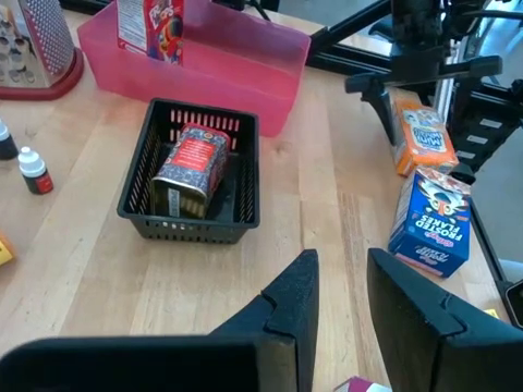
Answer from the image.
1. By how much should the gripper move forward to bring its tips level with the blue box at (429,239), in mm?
228 mm
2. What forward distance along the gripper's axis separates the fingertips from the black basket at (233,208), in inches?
9.5 in
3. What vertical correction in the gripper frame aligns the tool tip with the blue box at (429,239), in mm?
Down: 105 mm
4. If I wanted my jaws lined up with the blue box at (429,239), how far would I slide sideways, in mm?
Right: 113 mm
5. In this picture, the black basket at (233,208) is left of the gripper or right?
Left
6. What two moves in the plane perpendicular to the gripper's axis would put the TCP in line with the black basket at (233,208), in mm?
Left: 88 mm, down: 77 mm
